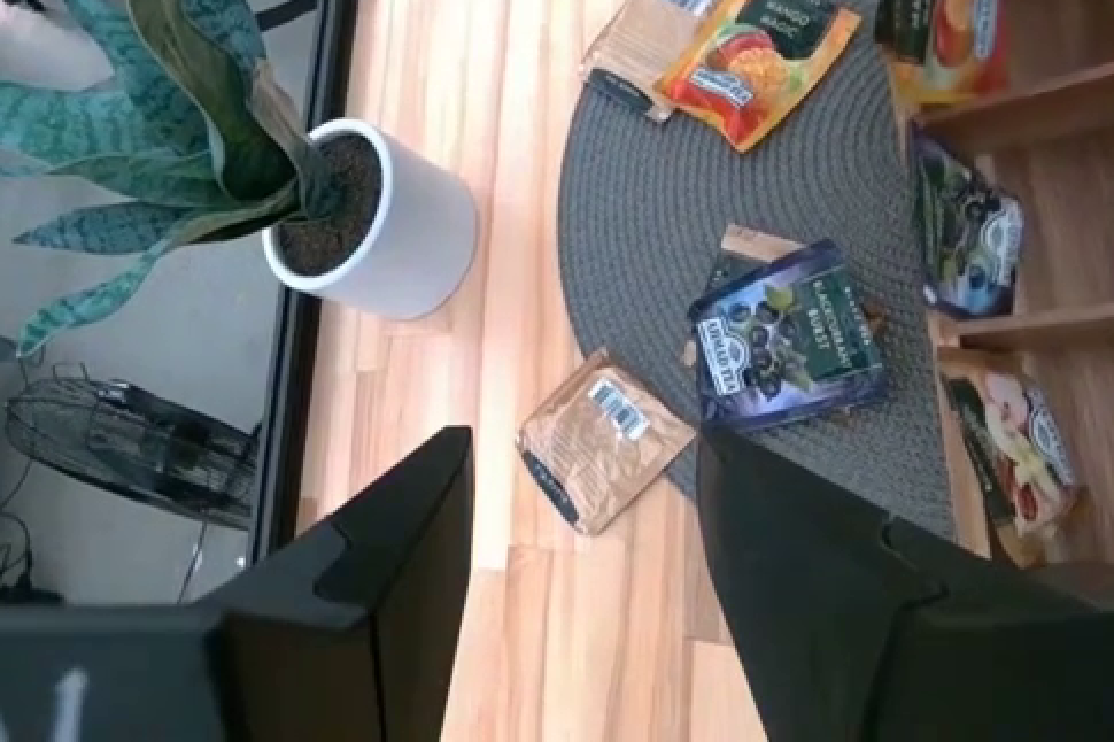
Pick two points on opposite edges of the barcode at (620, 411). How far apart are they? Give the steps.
True size ≈ 3.0 cm
Opposite edges: (594, 385), (641, 433)
Size in the image = √((641 - 594)² + (433 - 385)²) = 67 px
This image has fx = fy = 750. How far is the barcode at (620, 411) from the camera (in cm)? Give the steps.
Distance = focal length × true size / size in the image = 750 × 3.0 / 67 = 33.6 cm
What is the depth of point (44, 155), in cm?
31.1
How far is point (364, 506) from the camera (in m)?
0.078
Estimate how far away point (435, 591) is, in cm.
8.0
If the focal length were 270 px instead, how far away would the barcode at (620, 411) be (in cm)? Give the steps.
Distance = focal length × true size / size in the image = 270 × 3.0 / 67 = 12.1 cm
